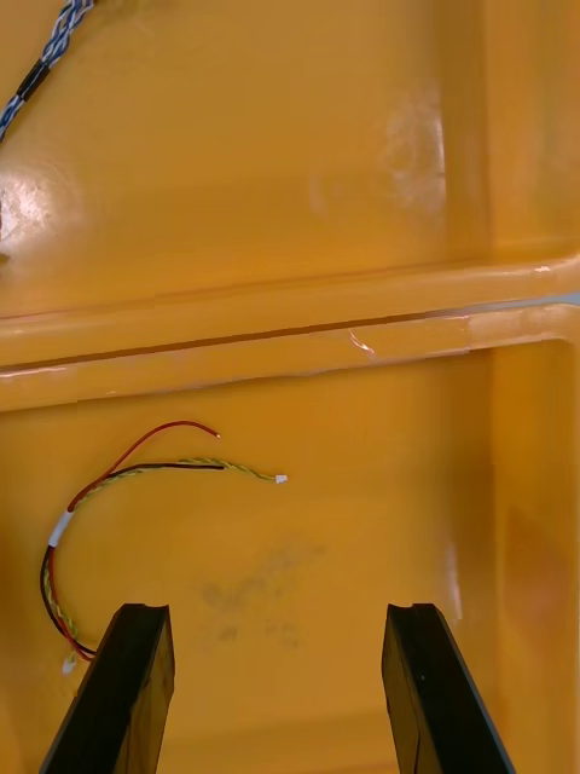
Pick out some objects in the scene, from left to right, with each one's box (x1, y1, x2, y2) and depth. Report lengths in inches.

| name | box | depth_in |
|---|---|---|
| blue white twisted cable | [0, 0, 95, 143] | 8.5 |
| yellow plastic bin | [0, 305, 580, 774] | 10.6 |
| yellow plastic bin | [0, 0, 580, 357] | 9.2 |
| red black yellow wire | [40, 420, 286, 660] | 10.7 |

